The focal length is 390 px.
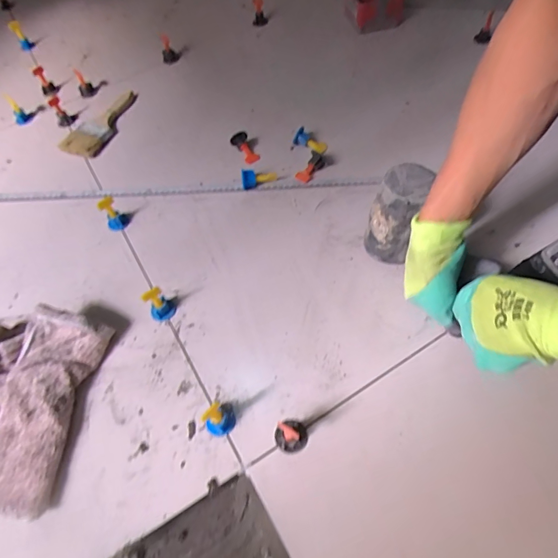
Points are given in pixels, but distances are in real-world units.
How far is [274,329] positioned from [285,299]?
4.7 centimetres

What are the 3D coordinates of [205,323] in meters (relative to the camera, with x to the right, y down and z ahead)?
(-0.098, 0.059, 0.523)

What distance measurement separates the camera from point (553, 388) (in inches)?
16.42

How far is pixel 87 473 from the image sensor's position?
1.423ft

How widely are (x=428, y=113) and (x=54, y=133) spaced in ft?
2.239

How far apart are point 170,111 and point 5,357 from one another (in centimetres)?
53.2

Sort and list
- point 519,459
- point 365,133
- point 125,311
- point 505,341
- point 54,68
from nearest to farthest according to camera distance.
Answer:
point 505,341 < point 519,459 < point 125,311 < point 365,133 < point 54,68

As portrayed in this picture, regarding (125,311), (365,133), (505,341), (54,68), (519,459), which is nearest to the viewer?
(505,341)

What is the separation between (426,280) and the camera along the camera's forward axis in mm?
424

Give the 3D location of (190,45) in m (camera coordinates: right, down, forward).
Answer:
(-0.195, -0.516, 0.864)

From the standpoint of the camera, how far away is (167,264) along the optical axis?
574 mm

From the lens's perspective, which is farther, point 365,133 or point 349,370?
point 365,133

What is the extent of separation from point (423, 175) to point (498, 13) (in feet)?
1.802

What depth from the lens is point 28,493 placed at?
40.3cm

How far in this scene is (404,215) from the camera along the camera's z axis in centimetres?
45.6

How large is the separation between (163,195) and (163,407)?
0.344 m

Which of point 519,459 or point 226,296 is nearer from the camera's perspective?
point 519,459

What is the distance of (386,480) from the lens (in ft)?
1.342

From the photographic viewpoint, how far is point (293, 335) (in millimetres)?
499

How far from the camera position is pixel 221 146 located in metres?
0.706

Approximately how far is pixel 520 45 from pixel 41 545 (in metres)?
0.628

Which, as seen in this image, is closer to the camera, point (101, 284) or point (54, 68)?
point (101, 284)

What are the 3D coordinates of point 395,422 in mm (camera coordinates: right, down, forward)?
(130, 160, 437)
